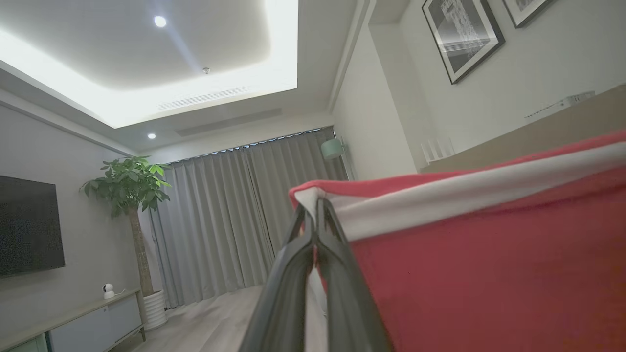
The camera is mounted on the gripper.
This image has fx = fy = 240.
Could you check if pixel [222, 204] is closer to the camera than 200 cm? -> no
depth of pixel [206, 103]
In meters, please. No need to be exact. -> 2.79 m
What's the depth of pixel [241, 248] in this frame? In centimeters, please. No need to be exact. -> 341 cm
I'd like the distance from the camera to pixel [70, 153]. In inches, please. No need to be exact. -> 89 in
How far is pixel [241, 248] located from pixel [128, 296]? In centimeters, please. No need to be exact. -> 146 cm
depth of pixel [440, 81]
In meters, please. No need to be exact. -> 1.70 m
